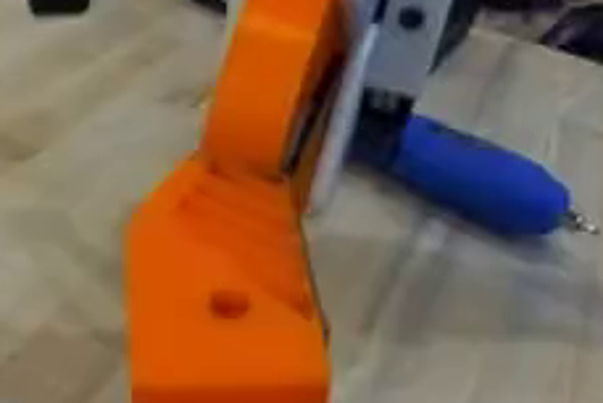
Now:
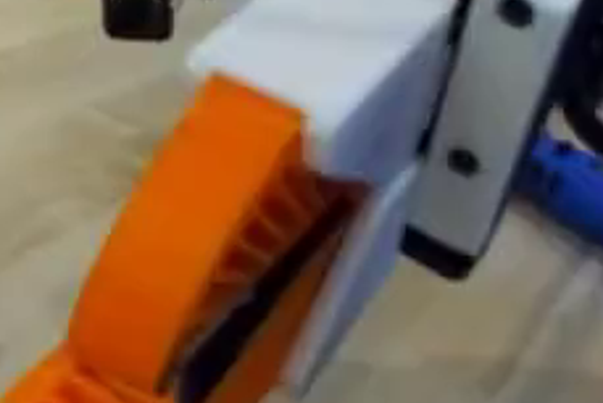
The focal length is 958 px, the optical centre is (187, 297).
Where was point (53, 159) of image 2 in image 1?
out of view
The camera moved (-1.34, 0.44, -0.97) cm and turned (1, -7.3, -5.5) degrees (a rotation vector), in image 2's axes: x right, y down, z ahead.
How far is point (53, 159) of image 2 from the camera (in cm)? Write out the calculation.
In image 1: out of view, so can't triangulate
Estimated depth ≈ 57.8 cm
